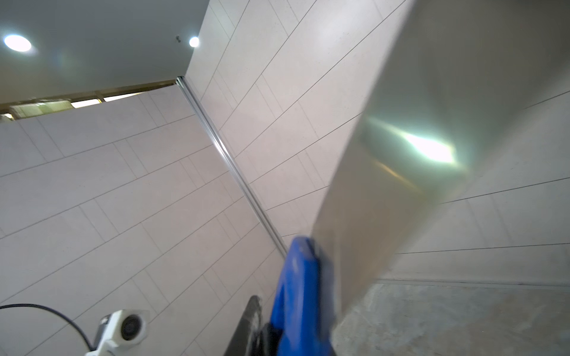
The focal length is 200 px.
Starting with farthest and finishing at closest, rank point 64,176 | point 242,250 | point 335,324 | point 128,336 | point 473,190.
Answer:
point 242,250 → point 64,176 → point 473,190 → point 128,336 → point 335,324

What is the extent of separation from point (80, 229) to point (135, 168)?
0.702ft

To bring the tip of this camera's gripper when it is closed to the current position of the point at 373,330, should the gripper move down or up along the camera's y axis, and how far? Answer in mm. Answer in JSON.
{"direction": "down", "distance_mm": 277}

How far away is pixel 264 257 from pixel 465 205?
66.2cm

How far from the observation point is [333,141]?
539mm

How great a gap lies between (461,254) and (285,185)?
1.675 ft

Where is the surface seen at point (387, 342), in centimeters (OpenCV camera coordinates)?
(26.3, 32.6, 46.3)

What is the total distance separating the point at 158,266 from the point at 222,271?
212 millimetres

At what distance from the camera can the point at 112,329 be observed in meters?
0.204

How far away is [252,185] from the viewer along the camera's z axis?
2.817 ft

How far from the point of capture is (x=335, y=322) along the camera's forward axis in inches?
2.57

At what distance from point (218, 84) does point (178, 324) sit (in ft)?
2.450

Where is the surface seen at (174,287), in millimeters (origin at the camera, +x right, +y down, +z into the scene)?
(-318, 285, 641)

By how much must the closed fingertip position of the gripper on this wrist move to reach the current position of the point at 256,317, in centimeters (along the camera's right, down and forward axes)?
(-0.5, -0.8, -2.2)

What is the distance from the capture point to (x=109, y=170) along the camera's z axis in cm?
61.8

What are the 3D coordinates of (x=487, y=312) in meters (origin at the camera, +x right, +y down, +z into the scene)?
(0.433, 0.226, 0.403)

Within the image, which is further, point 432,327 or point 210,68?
point 210,68

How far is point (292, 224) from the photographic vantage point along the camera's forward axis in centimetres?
81.2

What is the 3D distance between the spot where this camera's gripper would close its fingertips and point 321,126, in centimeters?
51.2

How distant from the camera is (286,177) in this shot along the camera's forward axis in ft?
2.334

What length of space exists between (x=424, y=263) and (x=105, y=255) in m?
0.894

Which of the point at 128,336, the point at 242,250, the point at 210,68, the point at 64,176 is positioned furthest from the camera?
the point at 242,250

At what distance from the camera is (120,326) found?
0.209 meters

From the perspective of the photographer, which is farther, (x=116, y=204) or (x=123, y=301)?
(x=116, y=204)

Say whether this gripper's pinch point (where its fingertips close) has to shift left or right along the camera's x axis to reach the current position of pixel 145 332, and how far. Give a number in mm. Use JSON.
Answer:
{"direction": "left", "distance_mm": 144}

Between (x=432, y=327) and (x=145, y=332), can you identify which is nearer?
(x=145, y=332)

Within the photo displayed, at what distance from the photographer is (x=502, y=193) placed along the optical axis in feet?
1.287
